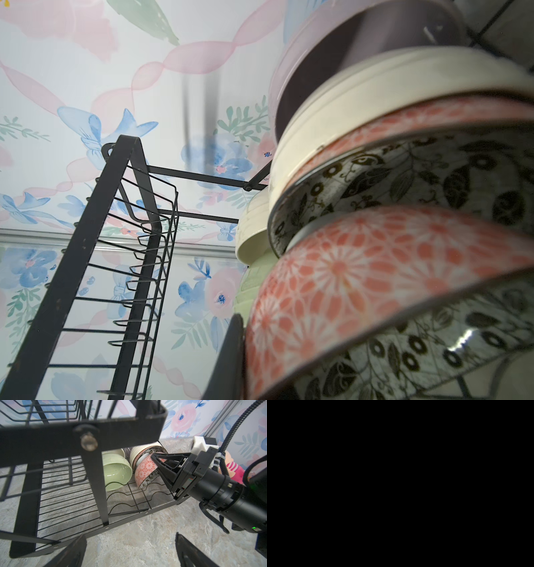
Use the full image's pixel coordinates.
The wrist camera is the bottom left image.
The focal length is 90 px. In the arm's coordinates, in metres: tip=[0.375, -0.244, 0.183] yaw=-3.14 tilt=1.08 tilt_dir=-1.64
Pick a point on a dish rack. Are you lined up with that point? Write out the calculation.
Dish rack: at (57, 437)
Spot straight below the gripper: (123, 547)
Offset right in the image ≈ -0.045 m
Offset up in the image ≈ 0.030 m
Image right, in the arm's axes = (cos(yaw), sin(yaw)) = (cos(-3.14), sin(-3.14)) = (-1.000, -0.002)
Image up, in the arm's axes = (-sin(yaw), cos(yaw)) = (0.002, -1.000)
Move = offset right × image right + offset up × image up = -0.045 × (-1.000, -0.002) + 0.030 × (0.002, -1.000) = (0.045, -0.030) m
New position = tip + move = (0.375, -0.244) + (0.045, -0.030) = (0.420, -0.274) m
Length of the move = √(0.045² + (-0.030)²) = 0.054 m
Lined up (within 0.02 m)? 0.054 ≥ 0.02, so no
